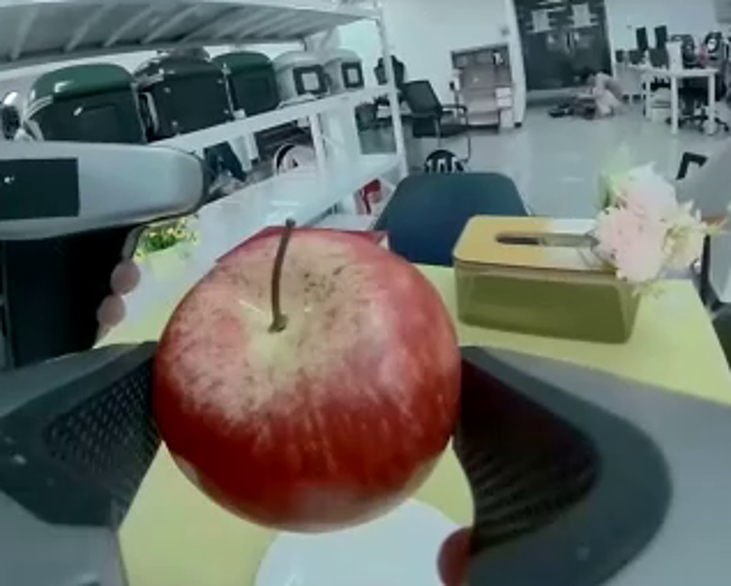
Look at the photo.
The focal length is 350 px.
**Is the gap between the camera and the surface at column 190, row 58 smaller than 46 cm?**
No

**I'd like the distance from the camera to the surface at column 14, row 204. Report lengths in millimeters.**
74 mm

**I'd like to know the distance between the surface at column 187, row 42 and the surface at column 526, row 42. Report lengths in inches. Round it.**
230 in

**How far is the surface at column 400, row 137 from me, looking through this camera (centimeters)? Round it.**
193 cm

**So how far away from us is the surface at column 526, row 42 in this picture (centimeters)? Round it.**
468 cm

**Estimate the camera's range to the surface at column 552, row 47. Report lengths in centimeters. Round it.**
459 cm

